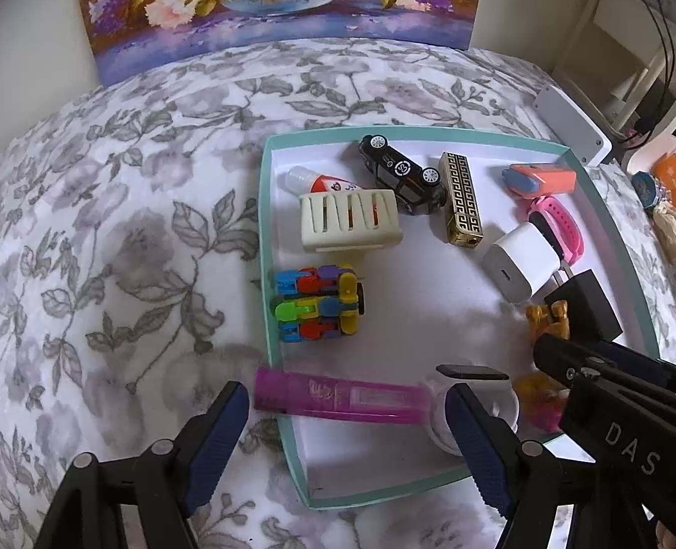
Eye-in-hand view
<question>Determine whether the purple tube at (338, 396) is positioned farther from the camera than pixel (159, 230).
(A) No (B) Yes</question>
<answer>A</answer>
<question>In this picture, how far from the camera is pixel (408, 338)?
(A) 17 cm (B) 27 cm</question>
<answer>A</answer>
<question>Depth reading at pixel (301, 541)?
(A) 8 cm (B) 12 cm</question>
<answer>B</answer>
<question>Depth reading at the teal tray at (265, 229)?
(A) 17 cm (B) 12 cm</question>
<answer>A</answer>
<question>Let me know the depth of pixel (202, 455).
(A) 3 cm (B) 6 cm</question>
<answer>B</answer>
